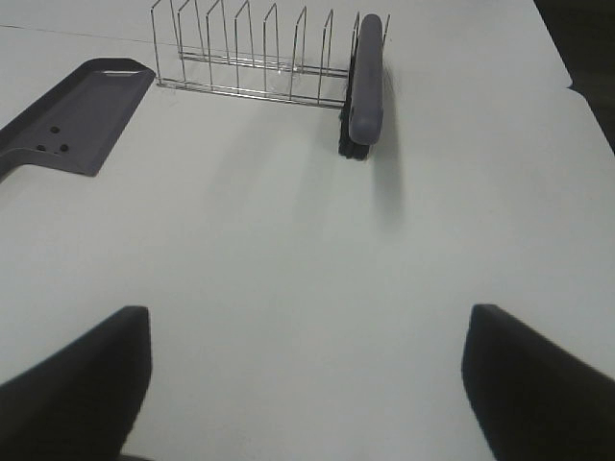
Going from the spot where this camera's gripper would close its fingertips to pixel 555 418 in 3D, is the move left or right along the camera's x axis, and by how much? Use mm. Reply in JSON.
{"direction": "right", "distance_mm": 42}

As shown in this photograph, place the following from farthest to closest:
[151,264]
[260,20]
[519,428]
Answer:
1. [260,20]
2. [151,264]
3. [519,428]

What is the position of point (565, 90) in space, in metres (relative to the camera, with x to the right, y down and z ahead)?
(0.374, -0.179, 0.705)

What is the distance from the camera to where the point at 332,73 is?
0.711 metres

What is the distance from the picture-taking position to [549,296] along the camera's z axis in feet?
1.462

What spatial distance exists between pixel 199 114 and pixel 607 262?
1.611ft

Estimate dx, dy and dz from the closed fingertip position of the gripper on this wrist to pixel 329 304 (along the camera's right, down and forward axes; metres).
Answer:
(0.019, 0.050, 0.311)

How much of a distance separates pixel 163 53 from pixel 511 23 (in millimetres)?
594

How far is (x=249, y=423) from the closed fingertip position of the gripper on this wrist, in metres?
0.275

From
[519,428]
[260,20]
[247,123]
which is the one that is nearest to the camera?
[519,428]

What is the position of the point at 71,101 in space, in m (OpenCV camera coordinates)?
(-0.302, -0.145, 0.622)

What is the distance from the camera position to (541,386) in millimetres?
87

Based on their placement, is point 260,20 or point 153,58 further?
point 260,20

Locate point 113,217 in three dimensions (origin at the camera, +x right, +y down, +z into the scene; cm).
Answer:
(-19.7, 0.4, 49.1)

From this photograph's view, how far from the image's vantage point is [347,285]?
17.53 inches

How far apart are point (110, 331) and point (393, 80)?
2.186 ft

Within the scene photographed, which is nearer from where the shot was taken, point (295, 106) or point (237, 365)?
point (237, 365)

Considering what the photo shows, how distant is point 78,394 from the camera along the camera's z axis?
0.083m

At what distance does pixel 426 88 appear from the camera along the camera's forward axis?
69.2 centimetres

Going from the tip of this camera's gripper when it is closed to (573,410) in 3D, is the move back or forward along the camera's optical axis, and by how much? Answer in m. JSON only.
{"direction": "back", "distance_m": 0.043}

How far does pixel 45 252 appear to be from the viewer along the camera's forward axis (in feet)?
1.508

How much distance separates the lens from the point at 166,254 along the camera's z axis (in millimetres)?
463

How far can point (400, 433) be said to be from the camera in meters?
0.357

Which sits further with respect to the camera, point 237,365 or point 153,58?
point 153,58

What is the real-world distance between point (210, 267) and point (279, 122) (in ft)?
0.794

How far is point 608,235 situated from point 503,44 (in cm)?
41.8

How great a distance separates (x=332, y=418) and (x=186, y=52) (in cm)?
57.9
